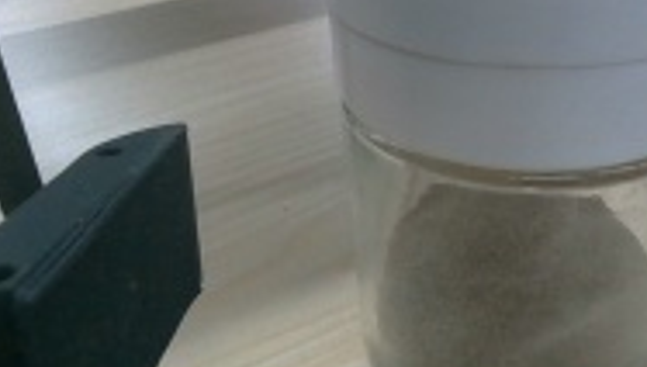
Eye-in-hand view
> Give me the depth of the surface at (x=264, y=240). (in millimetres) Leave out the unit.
248
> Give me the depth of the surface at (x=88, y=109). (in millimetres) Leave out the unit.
346
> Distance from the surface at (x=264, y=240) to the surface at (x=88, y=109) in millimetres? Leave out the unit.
139
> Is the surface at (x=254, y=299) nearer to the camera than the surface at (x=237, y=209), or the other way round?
surface at (x=254, y=299)
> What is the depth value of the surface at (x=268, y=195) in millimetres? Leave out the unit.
270
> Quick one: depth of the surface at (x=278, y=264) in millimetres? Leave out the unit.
236
